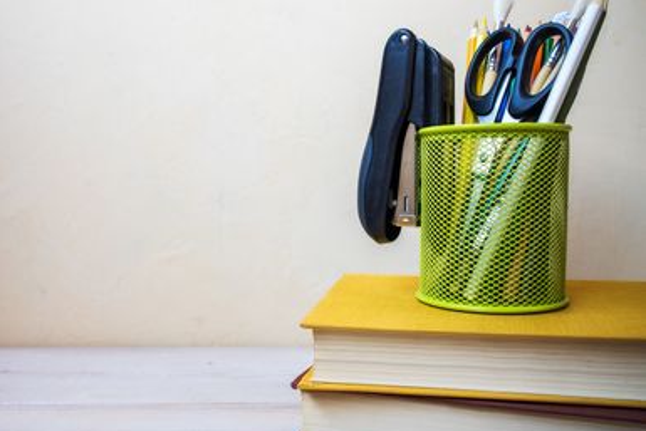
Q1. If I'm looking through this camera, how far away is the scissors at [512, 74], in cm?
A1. 47.2 centimeters

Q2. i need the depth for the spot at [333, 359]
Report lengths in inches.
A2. 17.0 inches

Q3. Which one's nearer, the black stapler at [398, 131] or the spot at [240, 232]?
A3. the black stapler at [398, 131]

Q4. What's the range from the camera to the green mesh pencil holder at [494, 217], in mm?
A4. 452 millimeters

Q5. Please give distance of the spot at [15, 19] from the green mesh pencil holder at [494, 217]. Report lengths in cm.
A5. 37.7 centimeters

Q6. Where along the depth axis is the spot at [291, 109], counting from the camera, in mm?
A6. 627 millimeters

